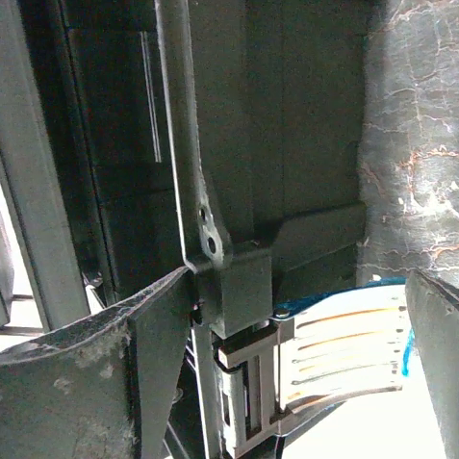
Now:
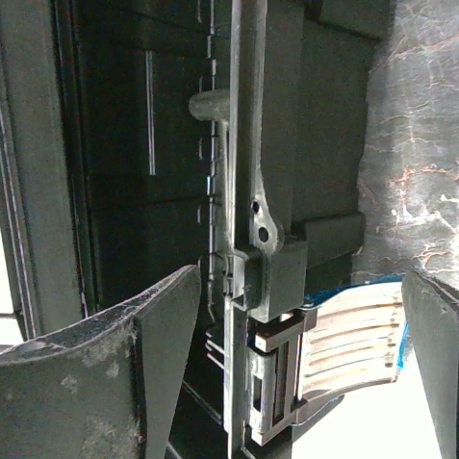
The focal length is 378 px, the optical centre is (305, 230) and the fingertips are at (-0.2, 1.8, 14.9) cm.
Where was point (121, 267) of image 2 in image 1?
[135, 258]
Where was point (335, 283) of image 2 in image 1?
[331, 282]
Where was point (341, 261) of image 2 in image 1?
[339, 256]
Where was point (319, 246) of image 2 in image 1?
[304, 245]
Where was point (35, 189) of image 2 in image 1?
[25, 187]
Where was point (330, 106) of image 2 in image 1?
[311, 83]
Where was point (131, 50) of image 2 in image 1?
[127, 32]
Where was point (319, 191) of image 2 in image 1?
[305, 181]
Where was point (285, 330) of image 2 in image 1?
[252, 344]
